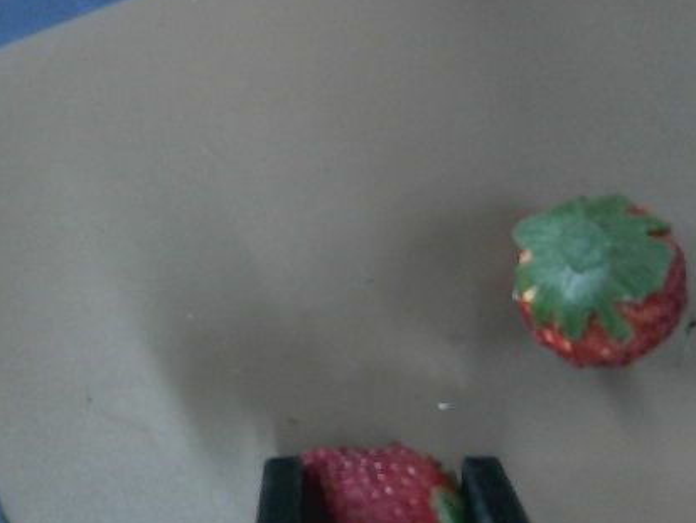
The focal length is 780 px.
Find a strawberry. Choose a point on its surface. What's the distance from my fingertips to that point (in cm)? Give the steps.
Where the fingertips would meet: at (382, 507), depth ≈ 16.0 cm
Strawberry: at (602, 265), depth ≈ 13.7 cm
Ahead = object depth − fingertip depth = 13.7 − 16.0 = -2.3 cm
Right of the fingertips ≈ 3.7 cm
Down from the fingertips ≈ -5.1 cm
Total distance = √(ahead² + right² + down²) = √((-2.3)² + 3.7² + (-5.1)²) = 6.7 cm
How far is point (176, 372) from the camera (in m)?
0.159
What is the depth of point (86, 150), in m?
0.154
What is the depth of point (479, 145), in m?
0.160
